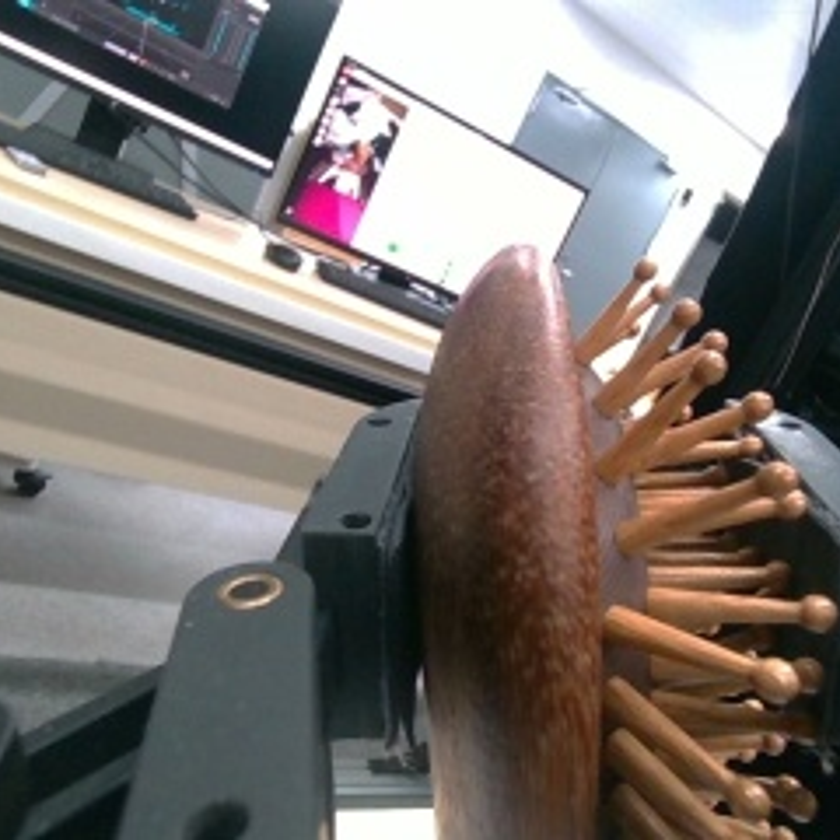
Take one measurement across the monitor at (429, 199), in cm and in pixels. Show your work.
Actual size ≈ 35.1 cm
Edges: (393, 274), (465, 126)
Size in the image = √((465 - 393)² + (274 - 126)²) = 165 px
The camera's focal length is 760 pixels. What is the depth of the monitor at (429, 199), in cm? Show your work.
Distance from the camera = focal length × actual size / size in the image = 760 × 35.1 / 165 = 161.7 cm
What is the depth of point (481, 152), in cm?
165.1
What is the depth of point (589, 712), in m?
0.070
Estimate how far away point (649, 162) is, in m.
5.266
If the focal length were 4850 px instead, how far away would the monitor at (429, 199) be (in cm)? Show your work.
Distance from the camera = focal length × actual size / size in the image = 4850 × 35.1 / 165 = 1031.7 cm
